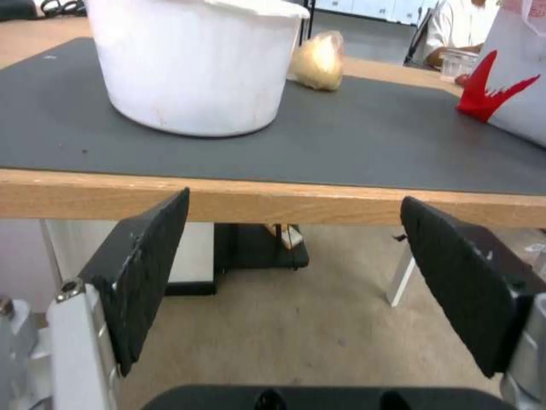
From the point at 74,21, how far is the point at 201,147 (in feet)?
1.888

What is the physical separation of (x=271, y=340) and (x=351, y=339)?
0.324 meters

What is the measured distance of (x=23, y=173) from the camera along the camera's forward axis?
0.667ft

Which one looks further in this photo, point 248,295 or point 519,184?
point 248,295

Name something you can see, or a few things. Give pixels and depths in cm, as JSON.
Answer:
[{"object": "bowl", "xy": [193, 61], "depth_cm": 23.2}]

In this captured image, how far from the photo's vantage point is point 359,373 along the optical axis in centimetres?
100.9

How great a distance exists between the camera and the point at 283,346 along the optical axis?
103.9cm

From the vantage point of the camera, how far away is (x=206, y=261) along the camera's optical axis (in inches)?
43.44

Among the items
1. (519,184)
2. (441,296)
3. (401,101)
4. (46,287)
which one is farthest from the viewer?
(46,287)

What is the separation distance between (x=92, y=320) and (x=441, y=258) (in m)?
0.114

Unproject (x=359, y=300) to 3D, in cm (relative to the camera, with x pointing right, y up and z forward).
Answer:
(39.5, -32.3, 124.6)

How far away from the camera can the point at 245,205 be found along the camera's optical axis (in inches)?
9.43

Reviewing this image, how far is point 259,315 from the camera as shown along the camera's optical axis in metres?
1.117

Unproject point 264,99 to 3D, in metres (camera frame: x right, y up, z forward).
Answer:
(-0.009, 0.083, 0.288)

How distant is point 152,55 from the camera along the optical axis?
230 mm

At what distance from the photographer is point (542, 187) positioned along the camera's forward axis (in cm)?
33.2

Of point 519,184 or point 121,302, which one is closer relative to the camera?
point 121,302

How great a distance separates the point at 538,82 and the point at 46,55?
2.290 feet
